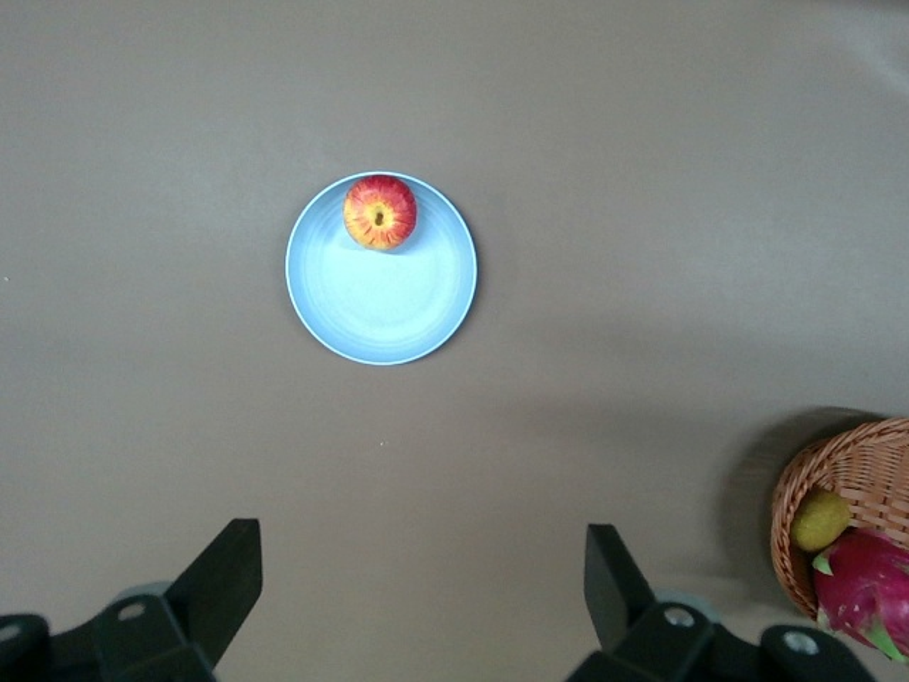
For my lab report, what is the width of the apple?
7.1 cm
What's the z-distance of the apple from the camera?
52.6 cm
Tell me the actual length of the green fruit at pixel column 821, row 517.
6.4 cm
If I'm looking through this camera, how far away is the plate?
59.2 cm
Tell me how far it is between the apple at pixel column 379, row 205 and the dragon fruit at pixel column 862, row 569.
58.3 cm
